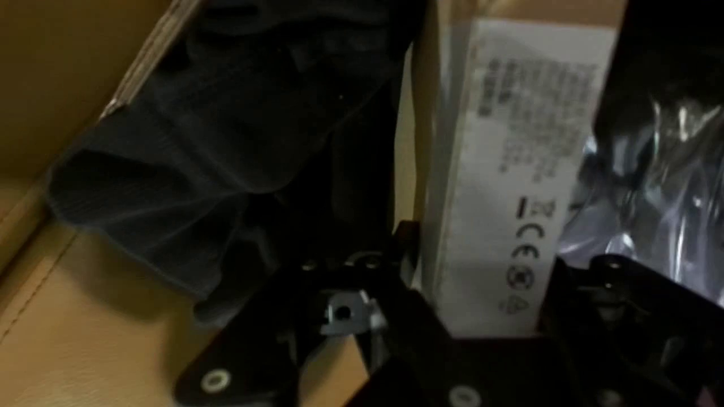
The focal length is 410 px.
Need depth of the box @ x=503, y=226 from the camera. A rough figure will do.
The depth is 97 millimetres.

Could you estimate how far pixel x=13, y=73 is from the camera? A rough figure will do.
206 millimetres from the camera.

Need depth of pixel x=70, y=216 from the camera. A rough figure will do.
Roughly 165 millimetres from the viewpoint.

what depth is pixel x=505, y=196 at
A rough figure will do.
Roughly 94 millimetres.

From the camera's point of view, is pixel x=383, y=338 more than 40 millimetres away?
yep

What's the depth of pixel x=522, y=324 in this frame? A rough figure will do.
Somewhere near 106 millimetres.

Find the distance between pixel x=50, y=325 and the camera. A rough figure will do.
I'd say 201 millimetres.

